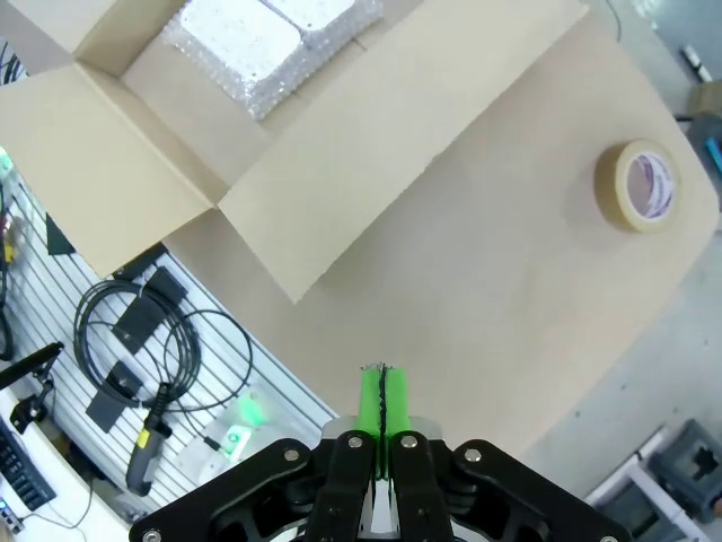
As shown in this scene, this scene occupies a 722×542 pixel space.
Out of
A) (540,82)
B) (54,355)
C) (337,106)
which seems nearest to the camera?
(337,106)

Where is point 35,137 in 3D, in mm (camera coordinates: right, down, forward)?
(-272, -119, 245)

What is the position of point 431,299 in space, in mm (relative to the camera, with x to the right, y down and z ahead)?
(74, 20, 450)

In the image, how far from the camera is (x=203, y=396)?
621 mm

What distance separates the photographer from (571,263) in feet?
1.465

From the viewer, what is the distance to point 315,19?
1.102 ft

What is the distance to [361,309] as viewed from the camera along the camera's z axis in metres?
0.451

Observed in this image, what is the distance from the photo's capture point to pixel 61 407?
2.041 ft

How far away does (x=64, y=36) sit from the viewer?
284mm

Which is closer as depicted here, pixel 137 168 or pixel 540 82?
pixel 137 168

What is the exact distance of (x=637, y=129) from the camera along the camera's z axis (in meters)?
0.420

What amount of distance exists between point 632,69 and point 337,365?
0.539m

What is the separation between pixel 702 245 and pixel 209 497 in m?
0.645

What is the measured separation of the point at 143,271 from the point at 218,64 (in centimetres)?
36.4

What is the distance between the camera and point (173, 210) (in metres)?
0.310

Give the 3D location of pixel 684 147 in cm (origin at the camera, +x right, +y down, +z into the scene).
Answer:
(44.4, -18.6, 42.3)

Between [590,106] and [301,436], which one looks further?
[301,436]

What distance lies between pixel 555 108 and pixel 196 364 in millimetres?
624

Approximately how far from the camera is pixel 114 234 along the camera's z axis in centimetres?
26.2

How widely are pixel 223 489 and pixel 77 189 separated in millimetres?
281

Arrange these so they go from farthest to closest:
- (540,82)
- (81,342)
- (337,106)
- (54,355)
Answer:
(81,342)
(54,355)
(540,82)
(337,106)

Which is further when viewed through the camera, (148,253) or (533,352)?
(148,253)

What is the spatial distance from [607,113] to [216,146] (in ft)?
1.540
